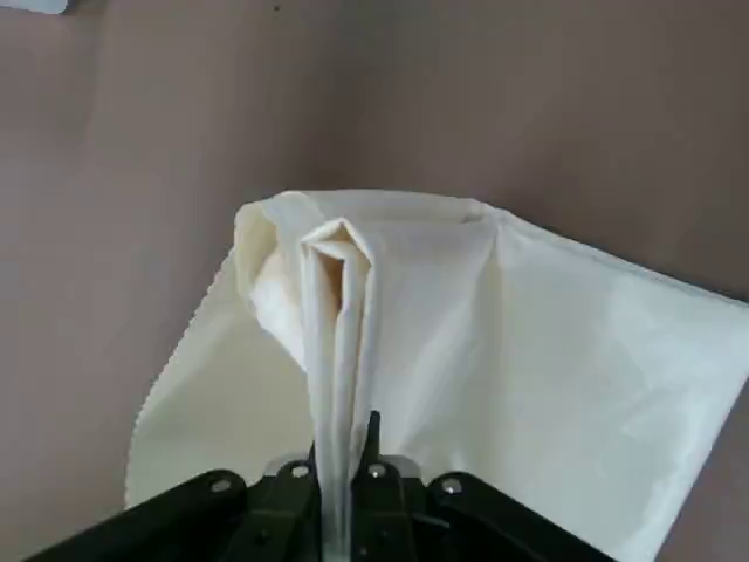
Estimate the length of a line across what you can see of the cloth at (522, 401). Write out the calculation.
Actual span ≈ 34.5 cm
Endpoints: (190, 325), (710, 445)
Span in pixels = √((710 − 190)² + (445 − 325)²) = 534 px
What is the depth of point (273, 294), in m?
0.222
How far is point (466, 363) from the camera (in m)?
0.257
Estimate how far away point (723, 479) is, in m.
0.262
